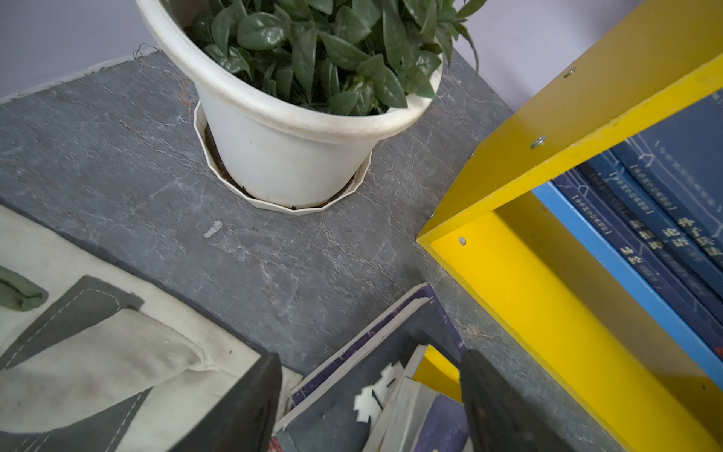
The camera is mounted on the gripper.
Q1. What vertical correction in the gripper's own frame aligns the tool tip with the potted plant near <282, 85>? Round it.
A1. Up 9cm.

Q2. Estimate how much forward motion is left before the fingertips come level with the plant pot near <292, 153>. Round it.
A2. ~9cm.

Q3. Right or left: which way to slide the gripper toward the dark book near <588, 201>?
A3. Right.

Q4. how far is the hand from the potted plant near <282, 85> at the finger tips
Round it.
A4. ~13cm.

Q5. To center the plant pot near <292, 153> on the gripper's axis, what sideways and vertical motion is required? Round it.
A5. Left 4cm; up 5cm.

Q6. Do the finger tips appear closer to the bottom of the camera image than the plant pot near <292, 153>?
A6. Yes.

